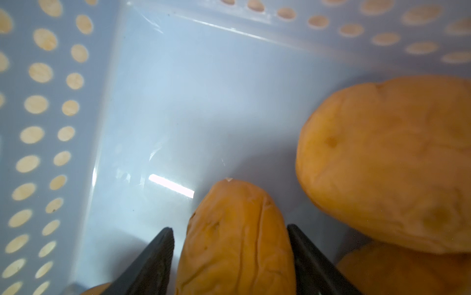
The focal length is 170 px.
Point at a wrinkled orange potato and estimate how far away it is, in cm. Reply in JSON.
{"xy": [236, 258], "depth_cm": 6.0}
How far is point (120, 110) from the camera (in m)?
0.113
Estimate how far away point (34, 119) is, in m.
0.084
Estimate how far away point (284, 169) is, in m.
0.100
